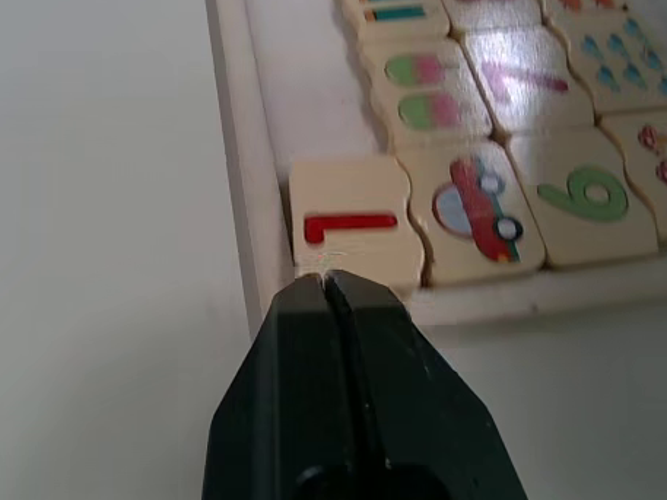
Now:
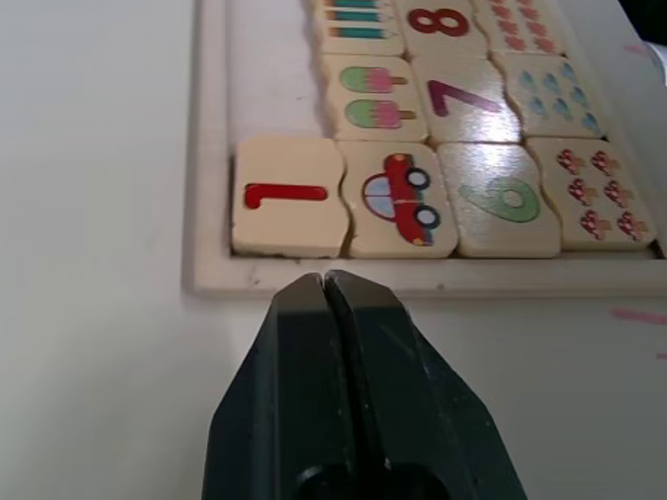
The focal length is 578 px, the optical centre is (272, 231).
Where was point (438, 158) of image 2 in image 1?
[508, 155]
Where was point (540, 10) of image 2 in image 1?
out of view
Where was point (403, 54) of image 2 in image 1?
[449, 33]
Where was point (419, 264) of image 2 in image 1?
[507, 284]
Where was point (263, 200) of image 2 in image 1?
[326, 233]
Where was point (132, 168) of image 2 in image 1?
[174, 210]
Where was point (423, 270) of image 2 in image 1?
[513, 290]
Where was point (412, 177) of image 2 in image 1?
[483, 182]
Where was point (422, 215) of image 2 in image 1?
[502, 226]
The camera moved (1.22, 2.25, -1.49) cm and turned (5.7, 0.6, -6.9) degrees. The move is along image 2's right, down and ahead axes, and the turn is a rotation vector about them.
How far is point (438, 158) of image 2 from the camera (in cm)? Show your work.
In image 1: (508, 155)
Lens distortion: small
Without the rotation = (508, 155) rotated by (-5.7, -0.6, 6.9) degrees = (504, 241)
Shift in y = 241 - 158 = 83 px
Pixels from centre = 241 - 231 = 10 px
Depth = (focal length · move down - pixels from centre · move ahead) / shift = (578 · 2.25 - 10 · (-1.49)) / 83 = (1300.5 - (-14.9)) / 83 = 1315.4 / 83 = 15.8 cm
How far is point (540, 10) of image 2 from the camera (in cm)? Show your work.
In image 1: out of view, so can't triangulate
Estimated depth ≈ 20.3 cm
